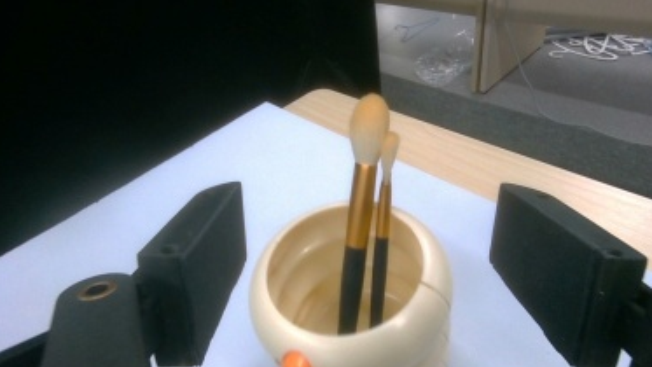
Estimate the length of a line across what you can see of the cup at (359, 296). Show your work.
Actual span ~ 9.4 cm
Edges: (250, 296), (450, 296)
Span in the image = 450 - 250 = 200 px
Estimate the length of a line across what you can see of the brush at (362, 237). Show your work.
Actual span ~ 12.3 cm
Edges: (358, 319), (371, 94)
Span in the image = sqrt((371 - 358)**2 + (319 - 94)**2) = 225 px
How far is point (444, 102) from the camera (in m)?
1.656
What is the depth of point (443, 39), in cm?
201.0
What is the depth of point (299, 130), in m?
0.468
